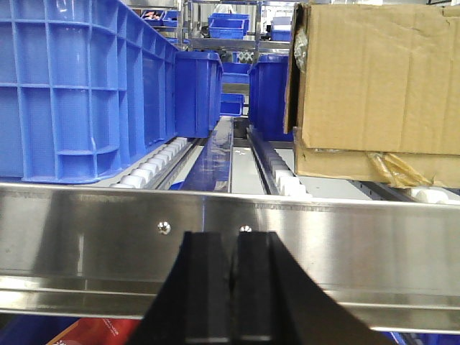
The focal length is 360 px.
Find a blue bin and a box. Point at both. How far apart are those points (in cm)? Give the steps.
Blue bin: pixel (269, 73), depth: about 71.9 cm
Box: pixel (372, 107), depth: about 39.7 cm
Gap in the image plane: about 14.0 cm
Depth gap = 71.9 - 39.7 = 32.2 cm
Total distance = sqrt(gap in the image plane^2 + depth gap^2) = sqrt(14.0^2 + 32.2^2) = 35.1 cm
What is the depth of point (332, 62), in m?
0.392
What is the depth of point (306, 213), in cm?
24.5
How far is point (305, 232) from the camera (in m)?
0.245
